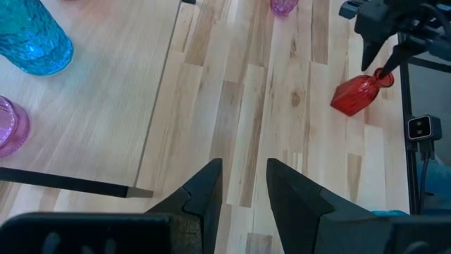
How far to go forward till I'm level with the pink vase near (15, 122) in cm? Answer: 11.6 cm.
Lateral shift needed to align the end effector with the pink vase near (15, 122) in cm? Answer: 22.1 cm to the left.
